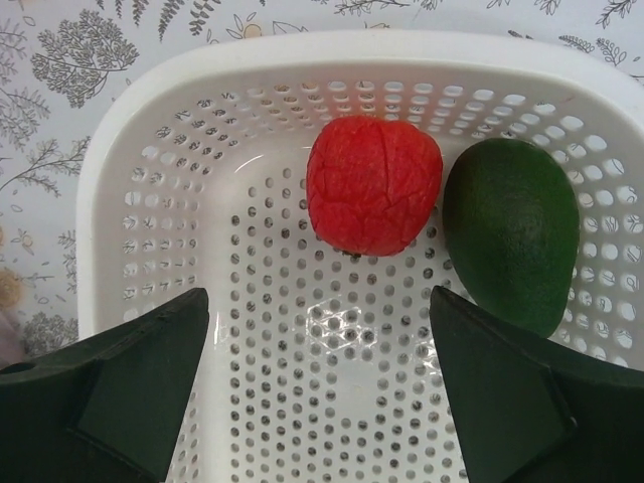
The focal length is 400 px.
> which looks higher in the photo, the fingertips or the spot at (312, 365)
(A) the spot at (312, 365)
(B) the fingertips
B
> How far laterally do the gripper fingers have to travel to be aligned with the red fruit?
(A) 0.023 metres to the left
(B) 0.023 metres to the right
B
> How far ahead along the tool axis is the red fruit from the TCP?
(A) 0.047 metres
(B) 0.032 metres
A
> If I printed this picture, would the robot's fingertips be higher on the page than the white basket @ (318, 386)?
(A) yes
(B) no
A
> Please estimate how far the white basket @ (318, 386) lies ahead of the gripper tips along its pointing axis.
0.011 metres
